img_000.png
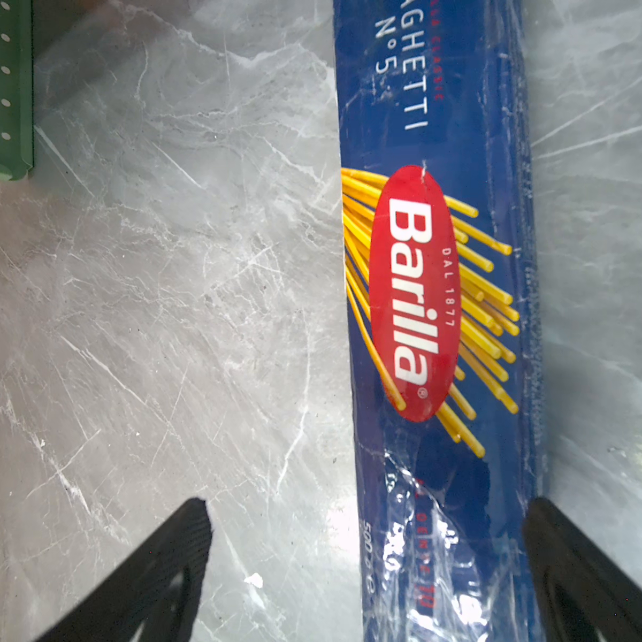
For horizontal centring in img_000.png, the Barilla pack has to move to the left.
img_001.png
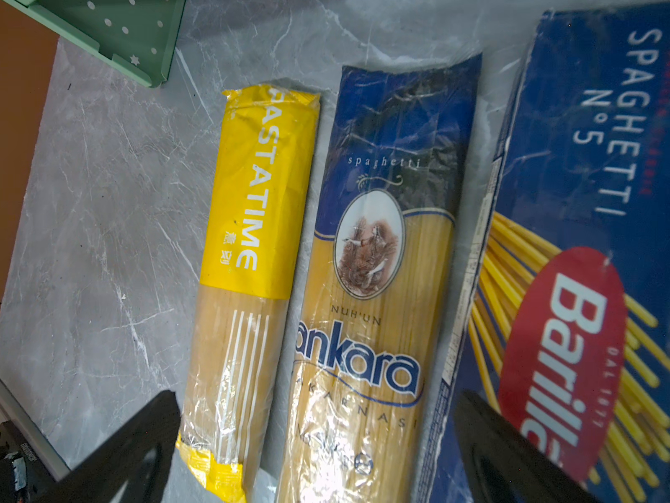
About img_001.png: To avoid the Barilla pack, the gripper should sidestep left.
